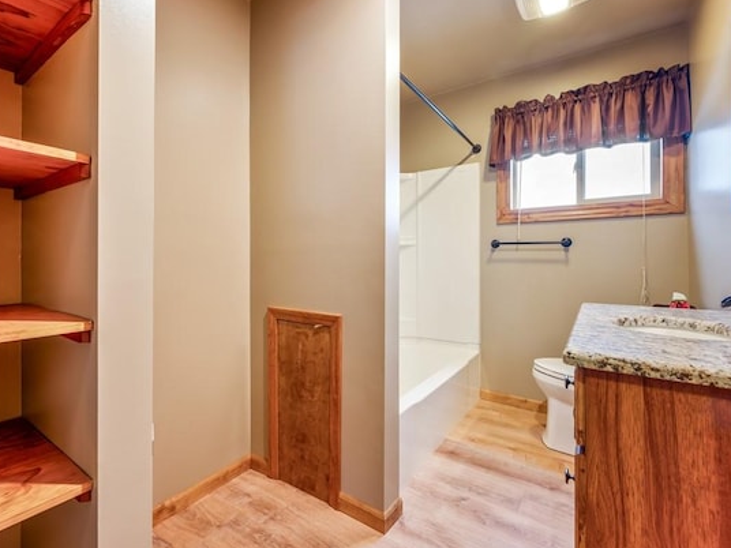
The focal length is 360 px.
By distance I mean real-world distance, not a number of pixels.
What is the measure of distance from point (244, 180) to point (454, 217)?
179 centimetres

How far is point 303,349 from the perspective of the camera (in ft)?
5.78

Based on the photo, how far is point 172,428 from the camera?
1569 mm

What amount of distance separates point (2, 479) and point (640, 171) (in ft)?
11.0

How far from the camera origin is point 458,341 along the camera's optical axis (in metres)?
3.02

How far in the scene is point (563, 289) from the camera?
267cm

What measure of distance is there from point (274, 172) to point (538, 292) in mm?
2116

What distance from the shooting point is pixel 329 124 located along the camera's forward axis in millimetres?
1674

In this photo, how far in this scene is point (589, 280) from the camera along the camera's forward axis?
2.59 metres

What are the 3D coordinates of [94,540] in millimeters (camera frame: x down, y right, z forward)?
(612, -622, 785)

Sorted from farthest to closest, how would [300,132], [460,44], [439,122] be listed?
[439,122] → [460,44] → [300,132]

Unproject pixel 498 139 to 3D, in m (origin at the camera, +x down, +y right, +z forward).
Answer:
(-1.04, 1.02, 2.81)

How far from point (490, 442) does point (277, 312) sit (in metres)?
1.60

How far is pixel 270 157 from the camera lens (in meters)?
1.87

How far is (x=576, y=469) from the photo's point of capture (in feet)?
2.85

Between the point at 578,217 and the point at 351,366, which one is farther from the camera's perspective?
the point at 578,217

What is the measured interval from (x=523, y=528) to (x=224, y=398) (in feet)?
4.95

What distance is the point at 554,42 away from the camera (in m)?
2.46

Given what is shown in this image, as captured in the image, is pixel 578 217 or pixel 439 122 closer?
pixel 578 217

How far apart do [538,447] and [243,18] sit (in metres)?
3.04

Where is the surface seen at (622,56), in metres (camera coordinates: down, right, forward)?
(-1.46, 1.72, 2.47)

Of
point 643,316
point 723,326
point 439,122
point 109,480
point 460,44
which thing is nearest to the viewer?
point 109,480

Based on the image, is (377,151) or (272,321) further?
(272,321)
